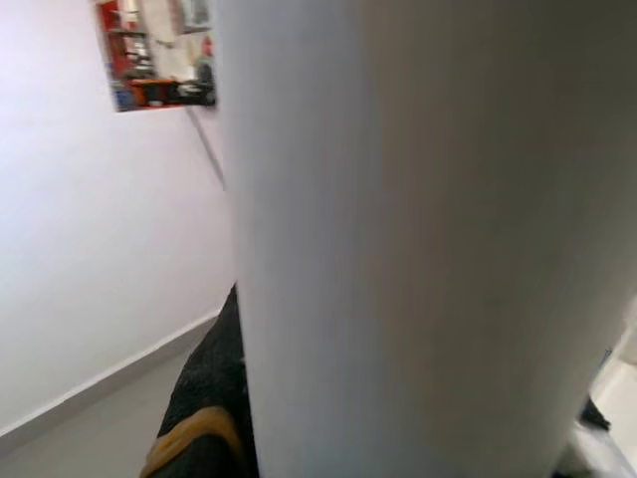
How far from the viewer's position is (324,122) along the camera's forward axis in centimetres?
4.6

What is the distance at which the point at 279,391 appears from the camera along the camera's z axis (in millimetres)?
63

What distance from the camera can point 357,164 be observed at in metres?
0.047

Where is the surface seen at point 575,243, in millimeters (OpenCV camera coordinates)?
(31, 1, 48)

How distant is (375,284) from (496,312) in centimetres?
1.6

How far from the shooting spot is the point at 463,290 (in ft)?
0.165

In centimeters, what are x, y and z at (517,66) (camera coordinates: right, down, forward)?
(2.1, -1.8, 4.2)

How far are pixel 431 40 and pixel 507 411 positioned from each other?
0.169 feet

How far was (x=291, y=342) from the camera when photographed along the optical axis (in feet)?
0.192

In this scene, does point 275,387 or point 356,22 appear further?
point 275,387

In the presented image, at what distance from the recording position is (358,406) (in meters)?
0.059

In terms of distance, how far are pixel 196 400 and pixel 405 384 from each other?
0.113ft

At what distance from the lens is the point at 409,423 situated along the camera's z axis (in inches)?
2.33

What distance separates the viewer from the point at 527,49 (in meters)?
0.041

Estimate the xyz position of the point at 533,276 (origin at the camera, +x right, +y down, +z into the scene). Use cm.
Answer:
(2.6, 0.5, 4.9)

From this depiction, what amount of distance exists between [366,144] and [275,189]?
1.3cm

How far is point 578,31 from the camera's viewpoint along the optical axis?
41mm

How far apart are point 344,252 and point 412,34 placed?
2.6 cm
